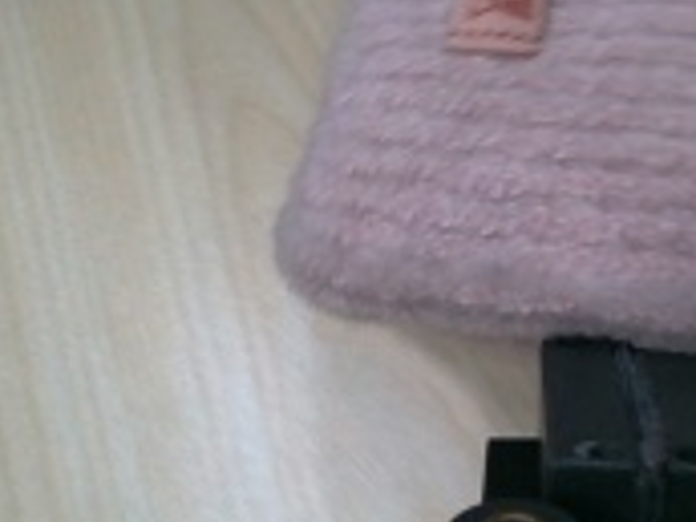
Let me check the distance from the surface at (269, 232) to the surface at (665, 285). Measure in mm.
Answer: Roughly 78 millimetres in a straight line.
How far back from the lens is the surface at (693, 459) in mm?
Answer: Close to 71 millimetres.
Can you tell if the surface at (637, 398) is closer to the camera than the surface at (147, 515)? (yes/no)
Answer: yes
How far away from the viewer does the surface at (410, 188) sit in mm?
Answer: Roughly 111 millimetres.
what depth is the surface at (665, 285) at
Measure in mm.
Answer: That's 84 millimetres.
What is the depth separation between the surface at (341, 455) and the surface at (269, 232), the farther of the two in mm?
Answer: 21 millimetres farther.
